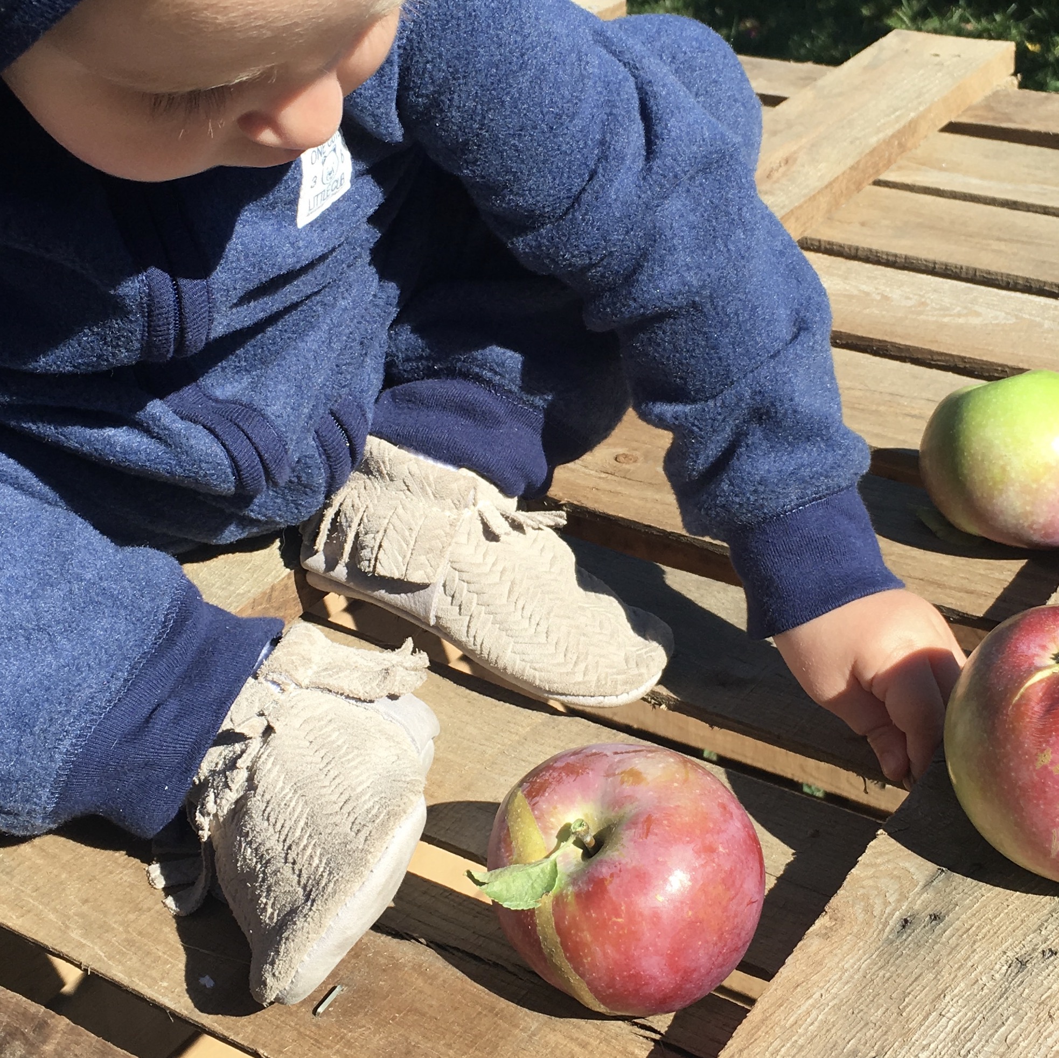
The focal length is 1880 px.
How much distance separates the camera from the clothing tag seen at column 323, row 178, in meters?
about 0.60 meters
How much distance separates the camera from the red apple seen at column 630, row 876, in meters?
about 0.51 meters
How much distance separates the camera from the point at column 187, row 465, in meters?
about 0.60 meters
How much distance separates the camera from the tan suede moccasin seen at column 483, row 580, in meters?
about 0.64 meters
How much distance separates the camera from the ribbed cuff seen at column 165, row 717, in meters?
about 0.59 meters
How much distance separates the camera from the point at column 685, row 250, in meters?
about 0.61 meters
